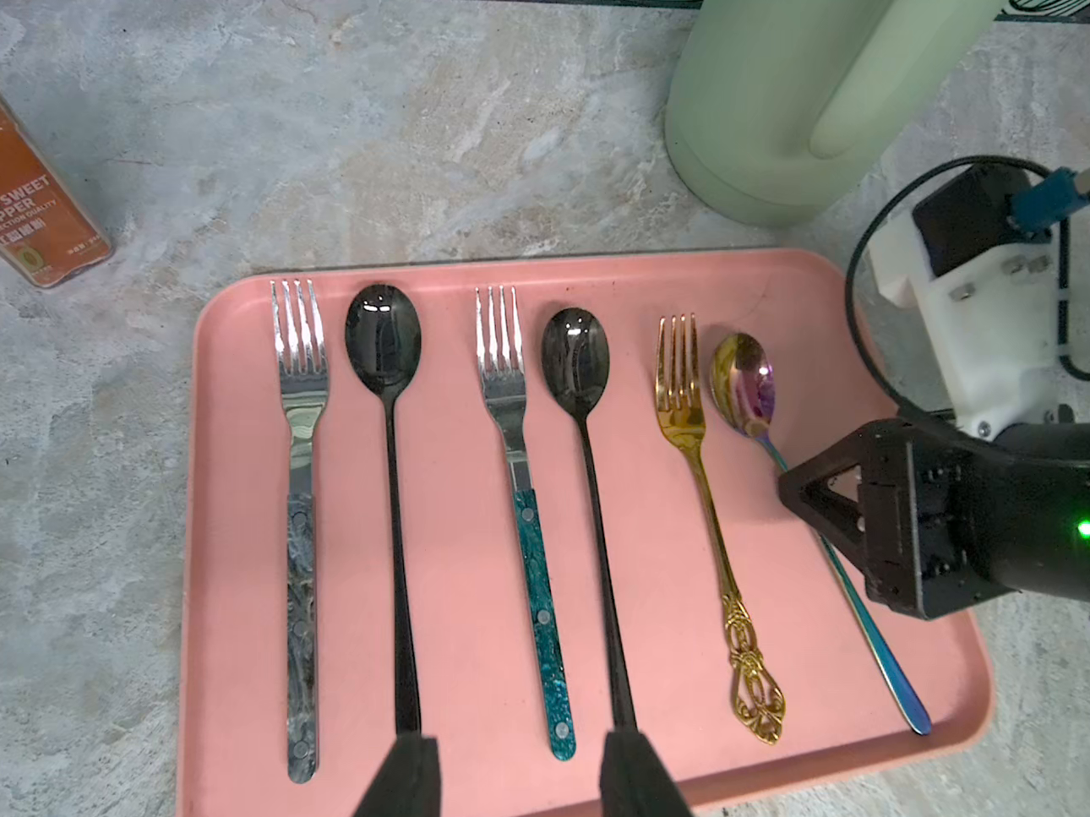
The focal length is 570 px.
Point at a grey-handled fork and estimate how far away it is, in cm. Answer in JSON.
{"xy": [297, 329], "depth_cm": 30.4}
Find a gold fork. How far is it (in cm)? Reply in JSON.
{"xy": [759, 698], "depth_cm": 27.5}
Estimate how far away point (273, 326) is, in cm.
30.6
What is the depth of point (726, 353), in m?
0.325
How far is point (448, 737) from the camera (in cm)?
25.2
